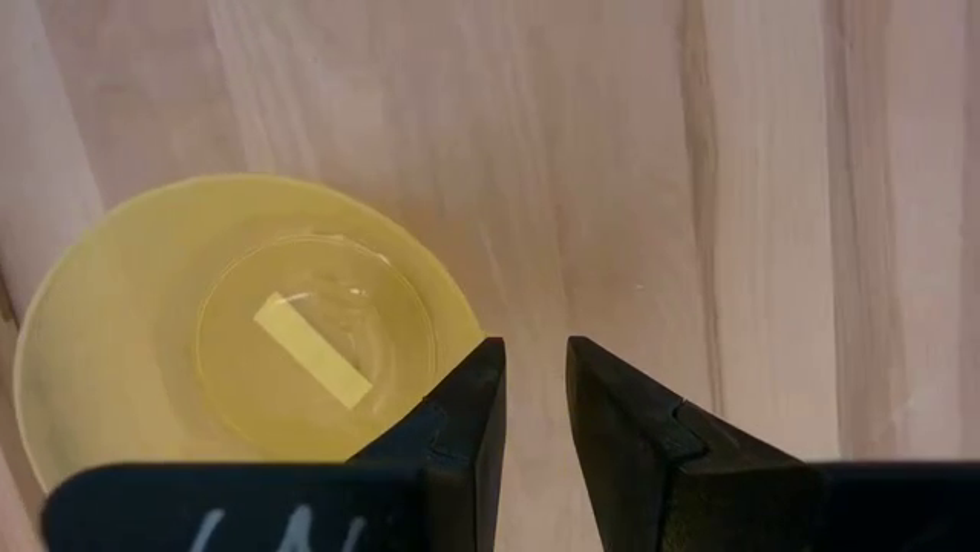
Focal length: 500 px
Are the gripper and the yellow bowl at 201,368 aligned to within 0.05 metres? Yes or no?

no

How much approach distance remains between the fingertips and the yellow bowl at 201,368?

0.05 metres

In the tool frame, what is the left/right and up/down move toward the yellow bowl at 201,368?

0.11 metres left / 0.03 metres down

